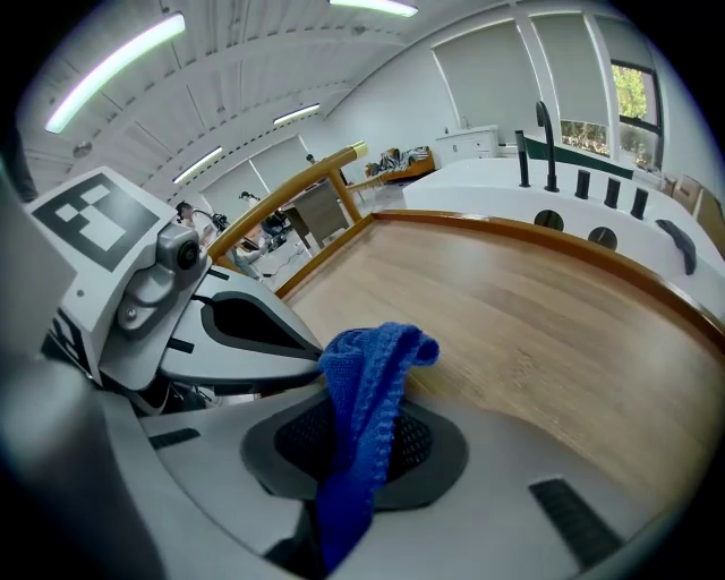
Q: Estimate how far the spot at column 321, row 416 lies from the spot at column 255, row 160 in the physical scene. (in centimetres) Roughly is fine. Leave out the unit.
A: 612
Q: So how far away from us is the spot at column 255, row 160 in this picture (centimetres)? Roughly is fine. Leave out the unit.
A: 365
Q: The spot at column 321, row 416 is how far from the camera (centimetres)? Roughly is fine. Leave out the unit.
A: 7
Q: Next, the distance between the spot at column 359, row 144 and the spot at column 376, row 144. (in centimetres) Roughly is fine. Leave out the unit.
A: 489
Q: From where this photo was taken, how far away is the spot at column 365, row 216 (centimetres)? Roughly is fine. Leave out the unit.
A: 31
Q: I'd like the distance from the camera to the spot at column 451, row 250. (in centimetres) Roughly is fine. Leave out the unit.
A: 17
